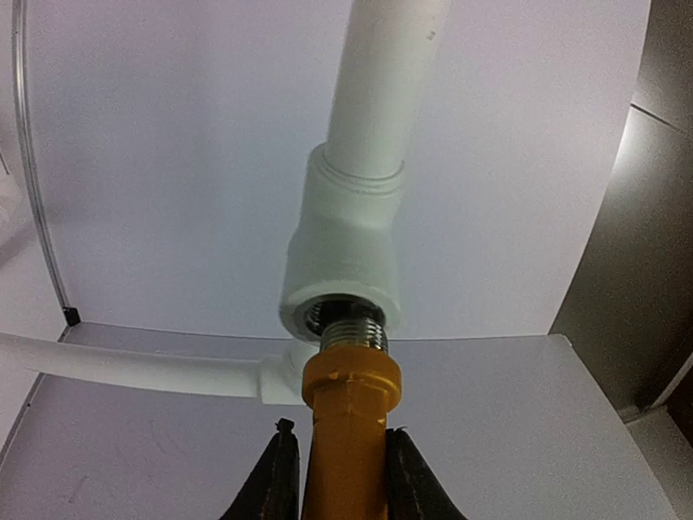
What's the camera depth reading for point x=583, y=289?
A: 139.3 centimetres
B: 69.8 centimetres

B: 69.8 centimetres

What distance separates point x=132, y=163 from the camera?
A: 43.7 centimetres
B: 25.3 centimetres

A: 43.7 centimetres

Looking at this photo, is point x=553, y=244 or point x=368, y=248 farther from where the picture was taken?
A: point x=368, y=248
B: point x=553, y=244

B: point x=553, y=244

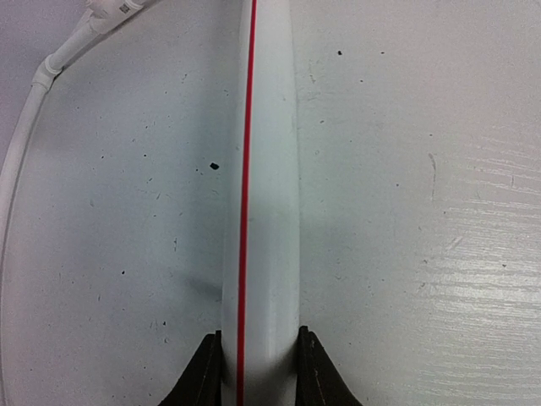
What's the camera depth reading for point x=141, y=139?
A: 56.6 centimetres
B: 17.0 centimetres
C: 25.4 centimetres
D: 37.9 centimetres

B: 17.0 centimetres

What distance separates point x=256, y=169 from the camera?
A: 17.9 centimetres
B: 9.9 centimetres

B: 9.9 centimetres

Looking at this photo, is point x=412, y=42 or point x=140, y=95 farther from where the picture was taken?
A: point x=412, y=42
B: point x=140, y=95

B: point x=140, y=95

